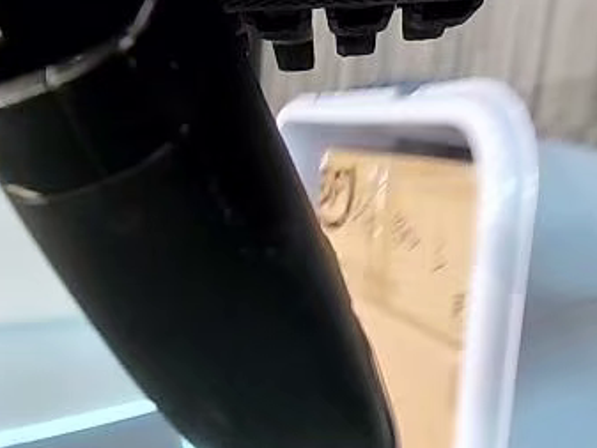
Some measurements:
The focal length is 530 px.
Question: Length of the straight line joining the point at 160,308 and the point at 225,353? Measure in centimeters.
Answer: 1.2

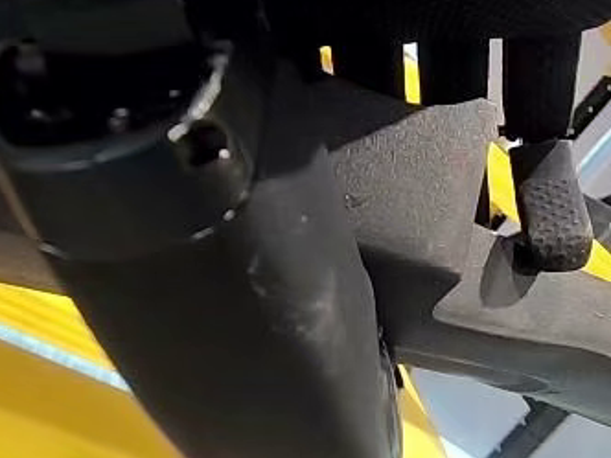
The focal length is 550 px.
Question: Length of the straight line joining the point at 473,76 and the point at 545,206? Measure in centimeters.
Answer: 3.9

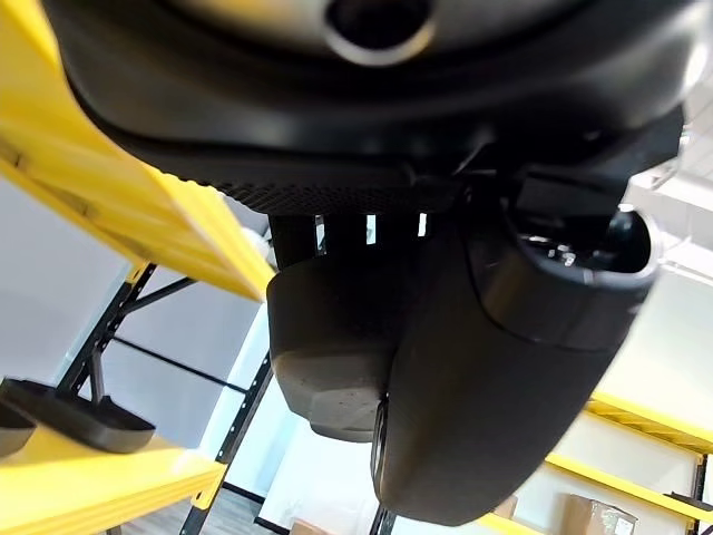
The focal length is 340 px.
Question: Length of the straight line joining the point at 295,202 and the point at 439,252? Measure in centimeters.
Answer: 3.8

